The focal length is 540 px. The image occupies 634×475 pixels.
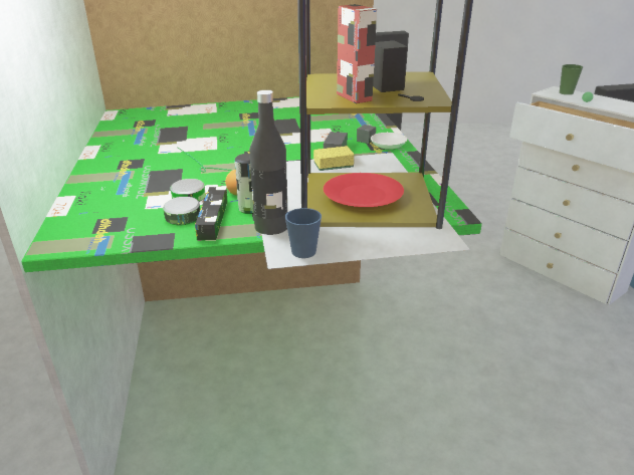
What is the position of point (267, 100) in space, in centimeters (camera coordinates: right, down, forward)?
(-9.6, -26.6, 105.8)

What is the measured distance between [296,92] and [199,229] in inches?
42.76

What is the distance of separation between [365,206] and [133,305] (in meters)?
1.32

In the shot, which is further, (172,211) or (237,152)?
(237,152)

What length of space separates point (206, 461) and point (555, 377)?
1.29m

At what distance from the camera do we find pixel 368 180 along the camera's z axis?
1.37 m

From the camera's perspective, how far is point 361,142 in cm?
165.8

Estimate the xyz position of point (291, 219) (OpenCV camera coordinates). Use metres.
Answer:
(-0.052, -0.037, 1.107)

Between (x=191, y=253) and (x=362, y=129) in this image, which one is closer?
(x=191, y=253)

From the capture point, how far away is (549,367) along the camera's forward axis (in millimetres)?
2117

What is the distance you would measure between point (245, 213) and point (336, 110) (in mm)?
335

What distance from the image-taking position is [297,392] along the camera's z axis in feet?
6.50

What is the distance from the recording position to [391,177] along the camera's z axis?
1.41m

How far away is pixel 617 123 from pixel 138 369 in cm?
208.4

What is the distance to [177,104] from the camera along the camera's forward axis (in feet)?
6.63

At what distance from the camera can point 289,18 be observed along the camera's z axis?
1940mm

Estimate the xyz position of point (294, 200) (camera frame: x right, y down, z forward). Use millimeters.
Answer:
(-55, -91, 1328)

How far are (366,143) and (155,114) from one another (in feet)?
2.61

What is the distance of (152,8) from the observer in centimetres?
184.3

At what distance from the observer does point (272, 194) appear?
3.724ft
